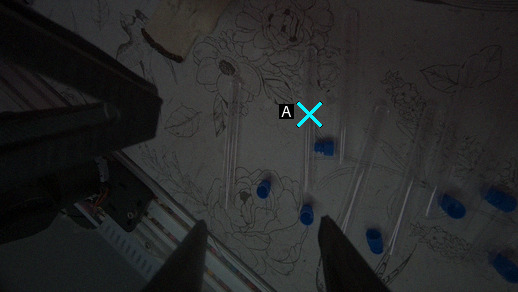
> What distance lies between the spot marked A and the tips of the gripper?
Roughly 152 millimeters
